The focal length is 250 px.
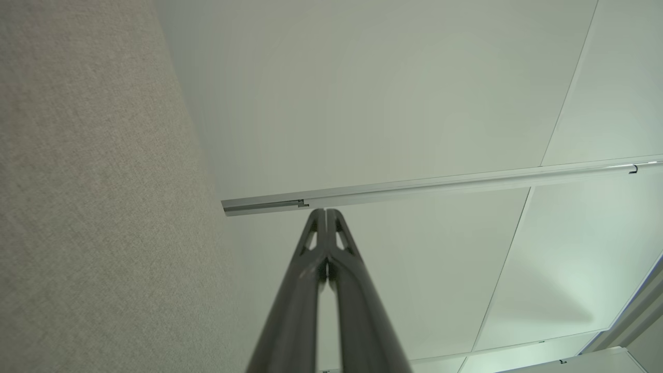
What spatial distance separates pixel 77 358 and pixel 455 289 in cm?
120.9

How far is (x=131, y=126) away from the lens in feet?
0.750

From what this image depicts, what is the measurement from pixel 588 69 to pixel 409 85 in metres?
0.497

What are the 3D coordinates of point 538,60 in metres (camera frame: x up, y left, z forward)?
(0.348, -0.527, 0.629)

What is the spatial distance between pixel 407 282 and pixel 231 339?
0.806 m

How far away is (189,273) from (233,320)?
16.3cm

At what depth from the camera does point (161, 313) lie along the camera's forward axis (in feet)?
0.774

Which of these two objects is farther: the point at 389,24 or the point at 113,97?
the point at 389,24

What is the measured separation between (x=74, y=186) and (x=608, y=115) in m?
1.176

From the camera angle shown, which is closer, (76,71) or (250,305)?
(76,71)

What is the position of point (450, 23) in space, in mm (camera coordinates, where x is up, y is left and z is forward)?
(401, -273, 577)

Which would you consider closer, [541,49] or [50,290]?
[50,290]

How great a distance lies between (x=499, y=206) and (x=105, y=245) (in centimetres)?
101.6

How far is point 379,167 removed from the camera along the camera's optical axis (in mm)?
764

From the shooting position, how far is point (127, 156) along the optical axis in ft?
0.718

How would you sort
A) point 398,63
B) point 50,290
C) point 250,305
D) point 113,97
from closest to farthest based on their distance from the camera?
point 50,290 < point 113,97 < point 250,305 < point 398,63

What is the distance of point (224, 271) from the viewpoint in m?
0.404

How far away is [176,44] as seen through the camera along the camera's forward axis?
54.9 centimetres

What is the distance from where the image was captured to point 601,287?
119.7cm

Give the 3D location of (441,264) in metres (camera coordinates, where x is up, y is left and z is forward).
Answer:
(-0.272, -0.431, 1.005)

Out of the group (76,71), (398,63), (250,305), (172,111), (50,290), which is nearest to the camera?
(50,290)

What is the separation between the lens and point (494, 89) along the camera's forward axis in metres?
0.663

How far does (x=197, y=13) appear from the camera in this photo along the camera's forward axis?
527 mm
